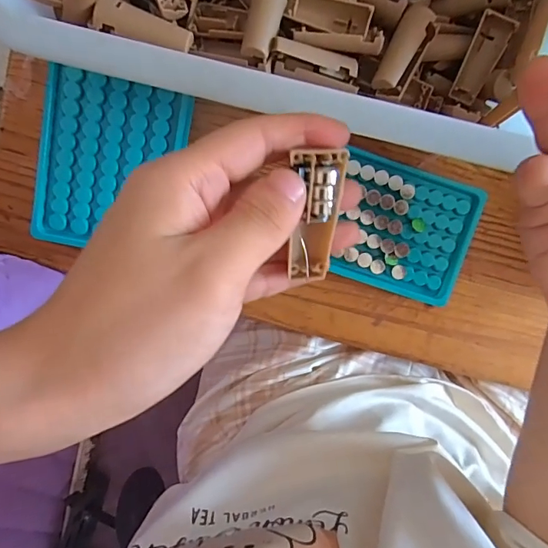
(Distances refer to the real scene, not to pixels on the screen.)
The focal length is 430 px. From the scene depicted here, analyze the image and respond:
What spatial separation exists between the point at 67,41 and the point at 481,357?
0.36 meters

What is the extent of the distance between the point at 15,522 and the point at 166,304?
39.2 centimetres

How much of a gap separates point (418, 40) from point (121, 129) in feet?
0.66

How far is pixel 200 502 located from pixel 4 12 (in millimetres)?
282

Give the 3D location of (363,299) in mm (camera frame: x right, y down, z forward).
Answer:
(74, 21, 358)

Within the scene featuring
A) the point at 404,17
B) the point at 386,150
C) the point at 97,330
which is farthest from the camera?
the point at 404,17

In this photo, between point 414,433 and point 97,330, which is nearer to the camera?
point 97,330

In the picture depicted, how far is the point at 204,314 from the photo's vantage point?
0.388 feet

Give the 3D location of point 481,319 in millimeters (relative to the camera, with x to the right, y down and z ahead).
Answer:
(172, 38, 359)

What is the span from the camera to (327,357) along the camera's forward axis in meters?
0.38

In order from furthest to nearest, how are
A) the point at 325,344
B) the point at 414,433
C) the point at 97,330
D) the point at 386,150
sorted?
the point at 325,344
the point at 414,433
the point at 386,150
the point at 97,330

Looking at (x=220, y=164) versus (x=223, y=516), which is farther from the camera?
(x=223, y=516)

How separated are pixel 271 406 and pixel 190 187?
0.27 meters

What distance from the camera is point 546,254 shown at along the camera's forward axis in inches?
7.10

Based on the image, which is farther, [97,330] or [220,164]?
[220,164]

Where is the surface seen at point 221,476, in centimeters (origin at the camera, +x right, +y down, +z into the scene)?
(-3.3, 12.8, 27.5)

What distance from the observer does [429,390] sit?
361 mm

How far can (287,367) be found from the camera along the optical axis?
1.242ft

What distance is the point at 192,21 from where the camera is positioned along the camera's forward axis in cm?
24.4

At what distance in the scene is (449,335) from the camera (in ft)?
1.19

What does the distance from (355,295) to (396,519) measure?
0.17m

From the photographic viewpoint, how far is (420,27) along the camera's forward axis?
0.813ft

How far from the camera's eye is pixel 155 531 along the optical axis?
24.3cm
